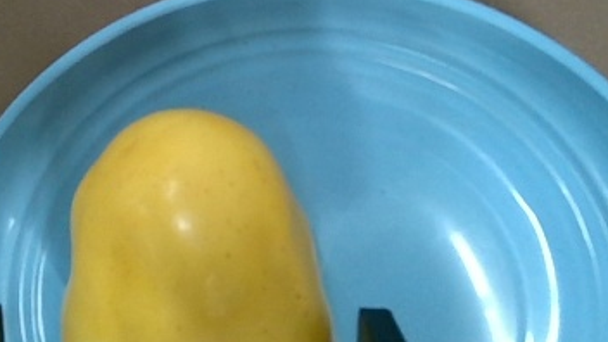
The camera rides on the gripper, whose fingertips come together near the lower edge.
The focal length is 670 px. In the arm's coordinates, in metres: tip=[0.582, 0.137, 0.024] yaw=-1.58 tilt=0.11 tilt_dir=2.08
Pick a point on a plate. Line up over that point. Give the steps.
Plate: pixel (489, 194)
Where the gripper would land: (186, 328)
Error right in the image ≈ 0.076 m
Error up in the image ≈ 0.031 m
Image right, in the arm's axes = (cos(yaw), sin(yaw)) = (cos(-1.58), sin(-1.58)) = (-0.009, -1.000)
Image up, in the arm's axes = (-sin(yaw), cos(yaw)) = (1.000, -0.009)
Move = error right * image right + error up * image up = 0.076 * (-0.009, -1.000) + 0.031 * (1.000, -0.009) = (0.030, -0.076) m
New position = tip + move = (0.582, 0.137) + (0.030, -0.076) = (0.612, 0.061) m
Distance to move = sqrt(0.030^2 + (-0.076)^2) = 0.082 m
Lined up already (within 0.02 m)? 0.082 >= 0.02, so no
